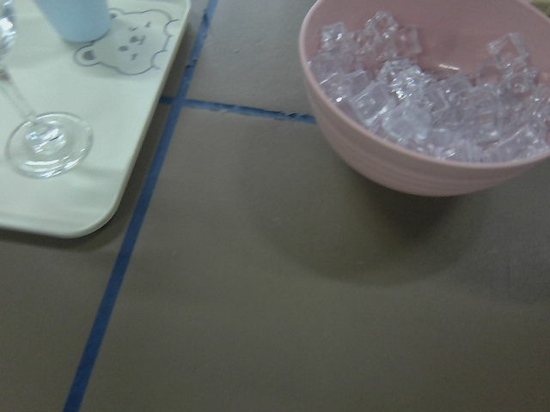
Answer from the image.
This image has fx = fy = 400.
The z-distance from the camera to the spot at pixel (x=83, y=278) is 0.292 meters.
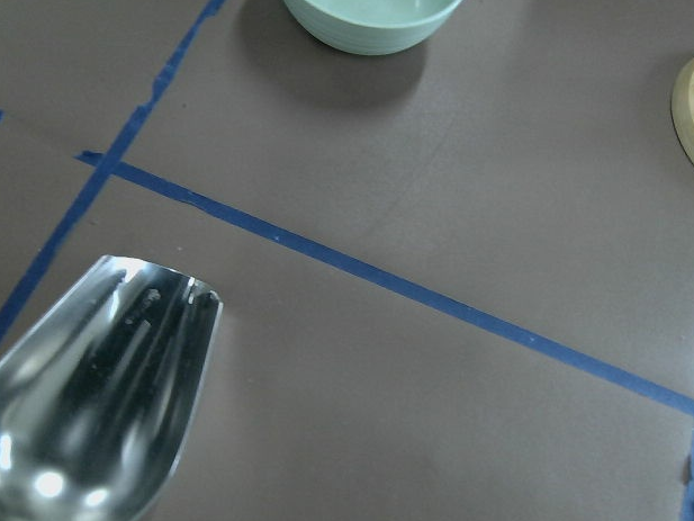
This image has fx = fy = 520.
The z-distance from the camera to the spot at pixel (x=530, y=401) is 0.313 meters.
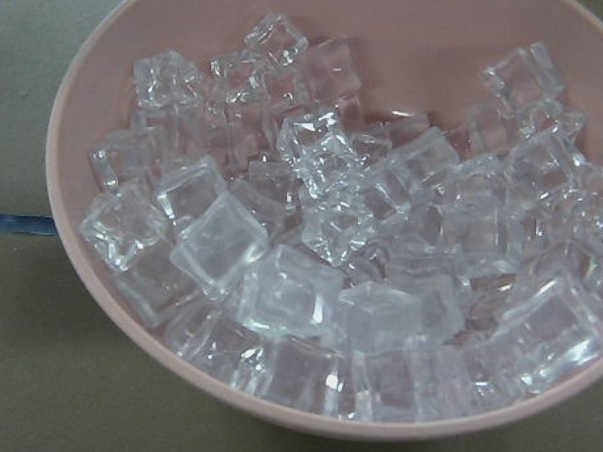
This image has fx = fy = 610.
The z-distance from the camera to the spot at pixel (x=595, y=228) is 0.210 meters.
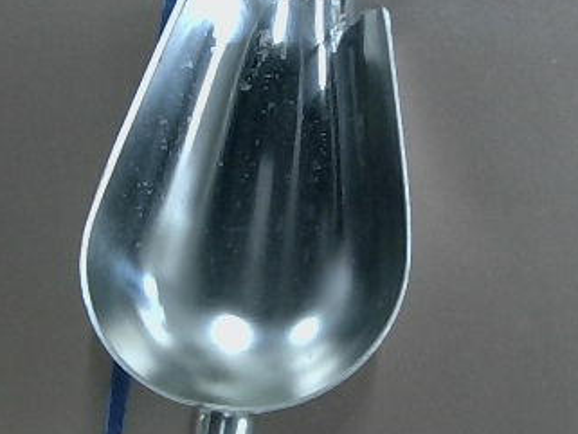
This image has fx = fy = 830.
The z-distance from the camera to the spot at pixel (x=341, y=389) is 0.285 meters.
